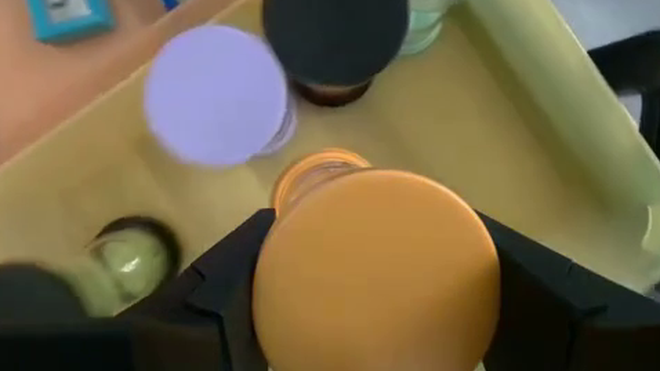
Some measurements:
Measured across, the cap at (217,90) comes to 4 cm.
The cap at (217,90) lies at roughly 14 cm from the camera.
The picture puts the yellow tray at (493,113) at a depth of 24 cm.
